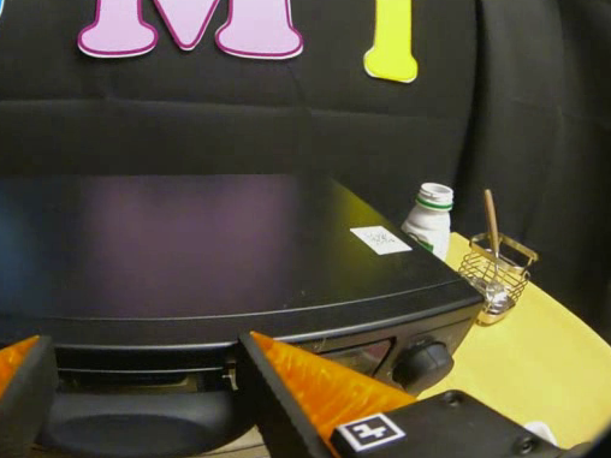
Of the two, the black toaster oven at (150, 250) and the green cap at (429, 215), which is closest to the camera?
It's the black toaster oven.
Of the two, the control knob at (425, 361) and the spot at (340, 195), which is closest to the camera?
It's the control knob at (425, 361).
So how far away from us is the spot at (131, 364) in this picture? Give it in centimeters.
Roughly 13.4 centimeters from the viewpoint.
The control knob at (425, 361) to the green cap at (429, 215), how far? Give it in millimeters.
About 232 millimeters apart.
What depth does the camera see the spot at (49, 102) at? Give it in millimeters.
The depth is 426 millimeters.
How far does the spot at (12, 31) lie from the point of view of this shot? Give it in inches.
I'd estimate 13.9 inches.
